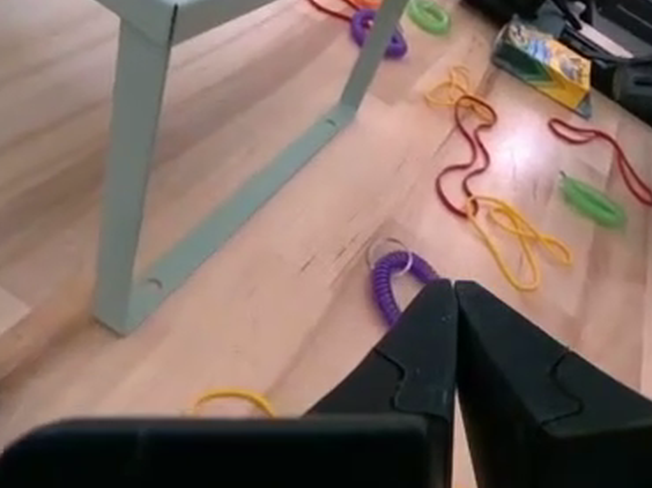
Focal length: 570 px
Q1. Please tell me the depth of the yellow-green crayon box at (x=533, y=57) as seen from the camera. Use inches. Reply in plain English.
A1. I'd say 21.6 inches.

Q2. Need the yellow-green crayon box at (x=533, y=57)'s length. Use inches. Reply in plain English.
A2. Roughly 4.1 inches.

